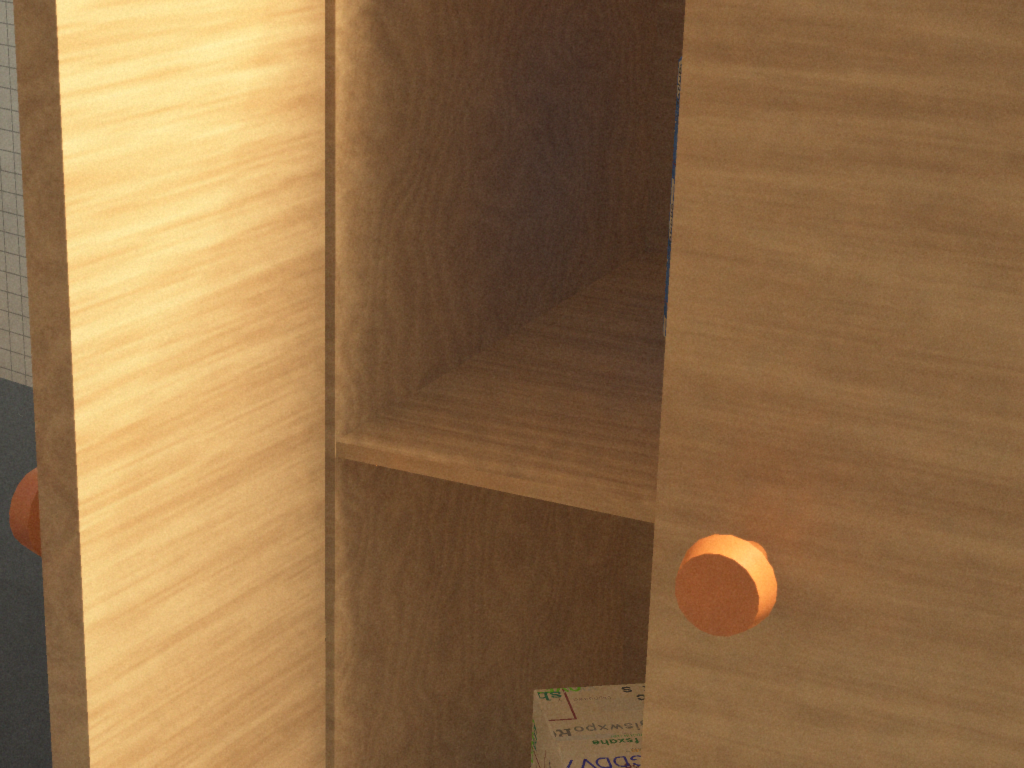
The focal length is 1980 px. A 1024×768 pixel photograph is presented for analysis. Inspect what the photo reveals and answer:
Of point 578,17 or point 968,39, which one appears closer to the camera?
point 968,39

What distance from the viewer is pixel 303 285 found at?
595mm

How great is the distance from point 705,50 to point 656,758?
21.0 centimetres

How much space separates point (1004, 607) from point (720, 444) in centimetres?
8.7

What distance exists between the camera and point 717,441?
0.548 metres

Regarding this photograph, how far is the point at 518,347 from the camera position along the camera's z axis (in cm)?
71.7

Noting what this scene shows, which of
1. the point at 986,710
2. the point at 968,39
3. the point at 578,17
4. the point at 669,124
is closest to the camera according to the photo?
the point at 968,39

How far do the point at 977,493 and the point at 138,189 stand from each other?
23.4 cm

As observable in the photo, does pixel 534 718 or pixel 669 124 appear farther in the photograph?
pixel 669 124

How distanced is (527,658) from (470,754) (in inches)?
2.13

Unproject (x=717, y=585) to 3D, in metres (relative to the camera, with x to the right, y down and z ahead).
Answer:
(0.055, 0.054, 0.529)

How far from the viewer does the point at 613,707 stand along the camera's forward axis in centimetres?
75.6

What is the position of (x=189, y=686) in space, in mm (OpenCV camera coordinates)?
(-95, 89, 583)

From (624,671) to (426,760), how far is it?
20.2 cm

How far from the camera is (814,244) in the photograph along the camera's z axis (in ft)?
1.705

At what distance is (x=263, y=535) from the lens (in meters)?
0.601

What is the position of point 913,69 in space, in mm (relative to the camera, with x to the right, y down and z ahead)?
(100, -79, 495)

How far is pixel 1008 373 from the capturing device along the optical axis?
1.664 ft

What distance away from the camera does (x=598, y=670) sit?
883 mm

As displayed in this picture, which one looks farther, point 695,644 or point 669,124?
point 669,124

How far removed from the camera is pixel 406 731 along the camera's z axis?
0.707m

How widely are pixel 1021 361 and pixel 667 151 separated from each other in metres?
0.343

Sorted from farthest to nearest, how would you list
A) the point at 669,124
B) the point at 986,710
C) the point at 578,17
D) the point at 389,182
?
the point at 669,124 → the point at 578,17 → the point at 389,182 → the point at 986,710
